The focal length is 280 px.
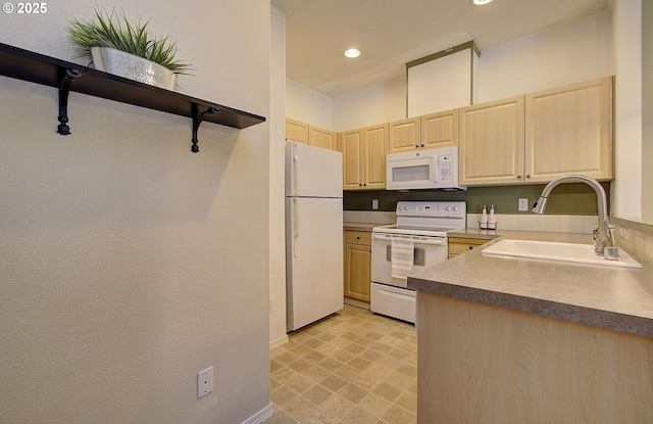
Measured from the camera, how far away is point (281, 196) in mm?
2441

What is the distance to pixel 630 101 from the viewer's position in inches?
77.9

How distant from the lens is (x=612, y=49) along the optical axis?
87.0 inches

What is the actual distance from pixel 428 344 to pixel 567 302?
42 centimetres

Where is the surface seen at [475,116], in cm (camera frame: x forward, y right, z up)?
(265, 141, 90)

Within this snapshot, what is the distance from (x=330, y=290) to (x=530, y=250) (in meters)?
1.79

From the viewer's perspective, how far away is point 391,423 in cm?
151

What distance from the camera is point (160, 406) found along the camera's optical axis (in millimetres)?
1135

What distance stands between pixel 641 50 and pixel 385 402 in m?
2.90

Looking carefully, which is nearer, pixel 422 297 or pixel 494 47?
pixel 422 297

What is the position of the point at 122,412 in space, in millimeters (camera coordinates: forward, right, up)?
(1036, -751, -738)

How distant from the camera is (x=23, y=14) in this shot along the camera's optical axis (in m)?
0.86

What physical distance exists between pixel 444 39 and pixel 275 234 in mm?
2447

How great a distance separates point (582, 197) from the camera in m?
2.45

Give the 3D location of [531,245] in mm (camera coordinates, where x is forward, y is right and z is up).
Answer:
(1710, 1245, -205)

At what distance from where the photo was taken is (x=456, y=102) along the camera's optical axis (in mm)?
2867

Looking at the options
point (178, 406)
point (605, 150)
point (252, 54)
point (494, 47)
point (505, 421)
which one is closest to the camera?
point (505, 421)

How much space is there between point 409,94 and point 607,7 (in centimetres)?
164

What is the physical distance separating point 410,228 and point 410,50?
186cm

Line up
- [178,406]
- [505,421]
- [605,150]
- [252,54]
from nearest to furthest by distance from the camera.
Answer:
[505,421]
[178,406]
[252,54]
[605,150]

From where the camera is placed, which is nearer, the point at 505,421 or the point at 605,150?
the point at 505,421

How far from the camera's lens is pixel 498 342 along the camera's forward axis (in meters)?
0.82

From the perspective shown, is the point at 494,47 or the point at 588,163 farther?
the point at 494,47
